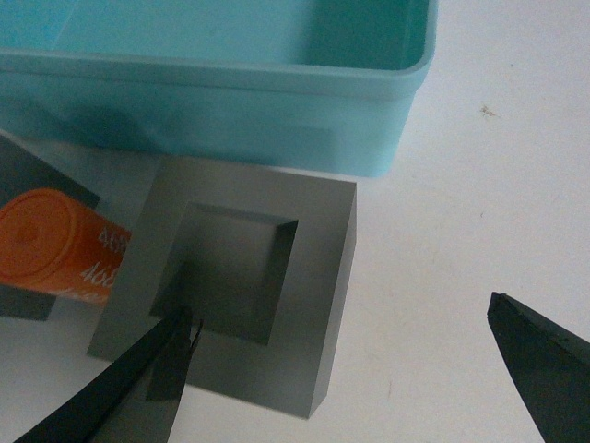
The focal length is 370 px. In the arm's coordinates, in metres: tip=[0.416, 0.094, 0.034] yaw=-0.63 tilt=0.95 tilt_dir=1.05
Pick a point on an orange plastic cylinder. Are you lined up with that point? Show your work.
Orange plastic cylinder: pixel (62, 249)
Going straight down, the gripper lands at: (331, 327)
Offset right in the image ≈ -0.118 m
Offset up in the image ≈ 0.034 m
Image right, in the arm's axes = (cos(yaw), sin(yaw)) = (cos(-0.63), sin(-0.63)) = (0.808, -0.589)
Image up, in the arm's axes = (-sin(yaw), cos(yaw)) = (0.589, 0.808)
Move = offset right · image right + offset up · image up = -0.118 · (0.808, -0.589) + 0.034 · (0.589, 0.808) = (-0.075, 0.097) m
New position = tip + move = (0.416, 0.094) + (-0.075, 0.097) = (0.341, 0.191) m
Length of the move = √((-0.075)² + 0.097²) = 0.123 m
Lined up (within 0.02 m)? 0.123 ≥ 0.02, so no
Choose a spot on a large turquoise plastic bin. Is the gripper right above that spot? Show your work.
Large turquoise plastic bin: pixel (293, 83)
Going straight down, the gripper lands at: (331, 327)
Offset right in the image ≈ -0.011 m
Offset up in the image ≈ 0.097 m
Image right, in the arm's axes = (cos(yaw), sin(yaw)) = (cos(-0.63), sin(-0.63)) = (0.808, -0.589)
Image up, in the arm's axes = (-sin(yaw), cos(yaw)) = (0.589, 0.808)
Move = offset right · image right + offset up · image up = -0.011 · (0.808, -0.589) + 0.097 · (0.589, 0.808) = (0.048, 0.085) m
New position = tip + move = (0.416, 0.094) + (0.048, 0.085) = (0.464, 0.179) m
Length of the move = √(0.048² + 0.085²) = 0.098 m
Lined up (within 0.02 m)? 0.098 ≥ 0.02, so no
